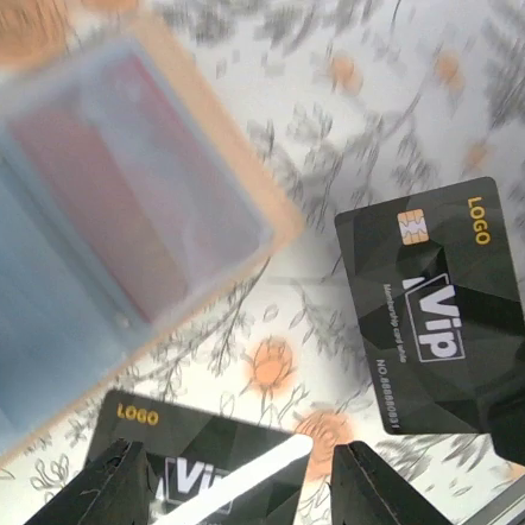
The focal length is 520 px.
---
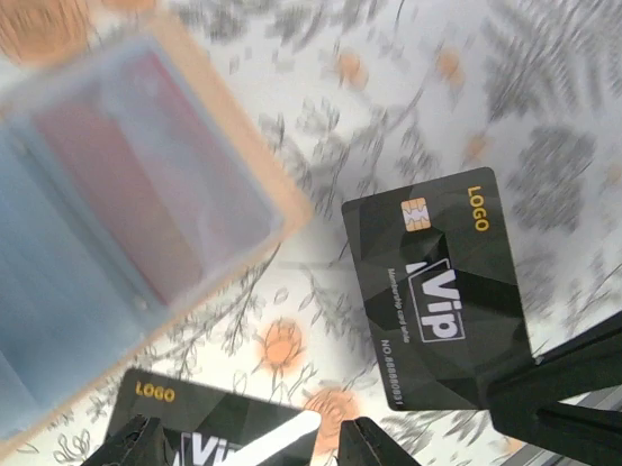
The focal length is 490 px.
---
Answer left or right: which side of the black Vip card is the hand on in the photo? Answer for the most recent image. Left.
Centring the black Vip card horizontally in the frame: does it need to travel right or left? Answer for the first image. Left.
